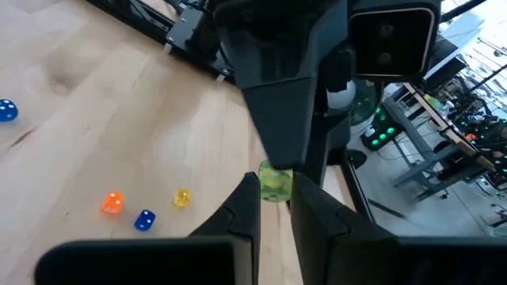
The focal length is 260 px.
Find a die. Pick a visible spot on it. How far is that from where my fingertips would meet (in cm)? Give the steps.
Where the fingertips would meet: at (277, 185), depth ~ 10.9 cm
Die: at (145, 221), depth ~ 22.7 cm
Forward = object depth - fingertip depth = 22.7 - 10.9 = 11.8 cm
Right of the fingertips ~ -10.6 cm
Down from the fingertips ~ 5.2 cm
Total distance = sqrt(forward**2 + right**2 + down**2) = sqrt(11.8**2 + (-10.6)**2 + 5.2**2) = 16.7 cm
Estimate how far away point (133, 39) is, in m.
0.414
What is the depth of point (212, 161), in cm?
34.0
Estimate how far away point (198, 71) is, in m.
0.465
